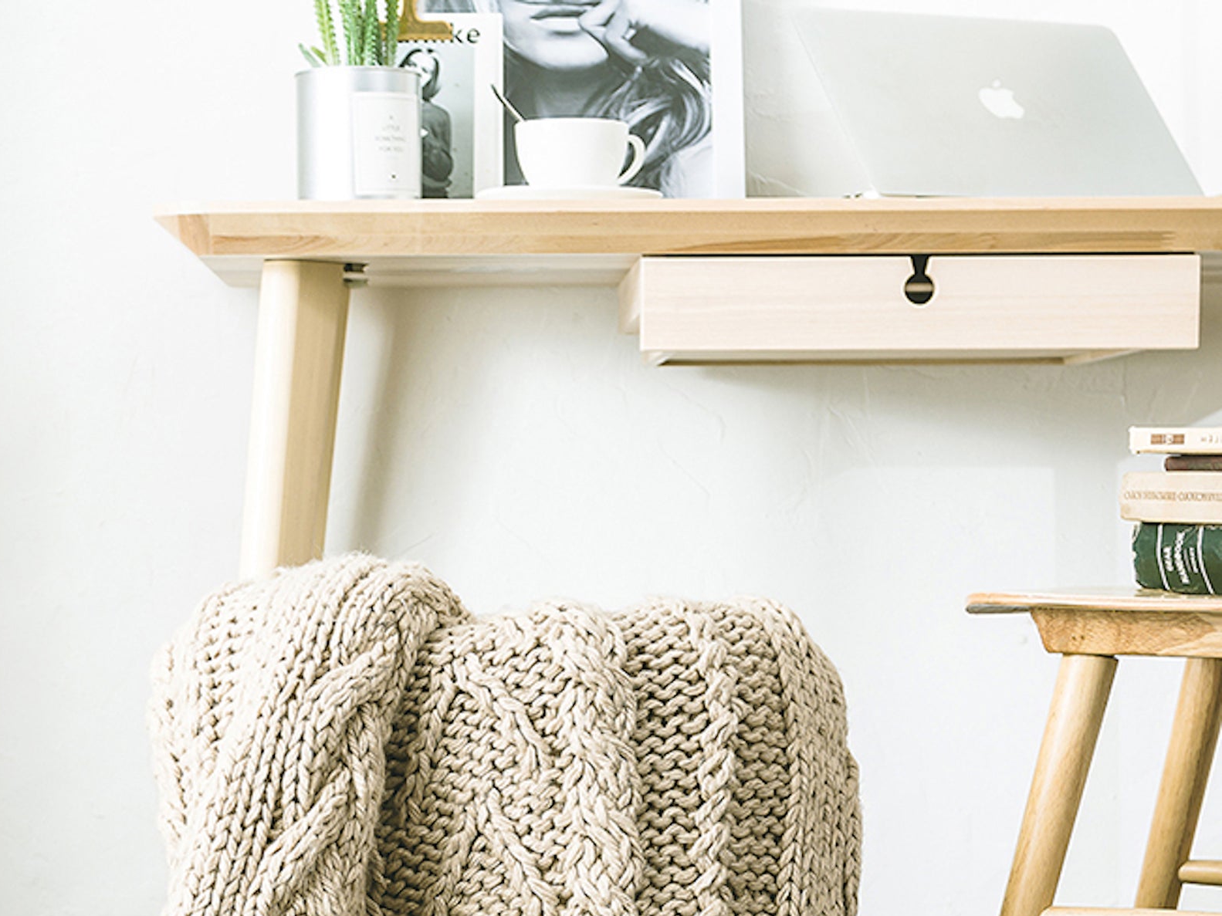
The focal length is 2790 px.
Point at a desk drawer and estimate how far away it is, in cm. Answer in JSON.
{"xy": [901, 322], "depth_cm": 229.2}
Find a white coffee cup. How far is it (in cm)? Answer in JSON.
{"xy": [577, 152], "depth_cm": 235.7}
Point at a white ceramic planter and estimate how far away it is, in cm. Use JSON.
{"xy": [359, 133], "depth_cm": 234.4}
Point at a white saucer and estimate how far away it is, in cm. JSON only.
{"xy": [567, 193], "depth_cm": 232.4}
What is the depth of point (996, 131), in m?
2.405
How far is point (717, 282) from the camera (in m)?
2.294
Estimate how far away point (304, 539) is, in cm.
237.5
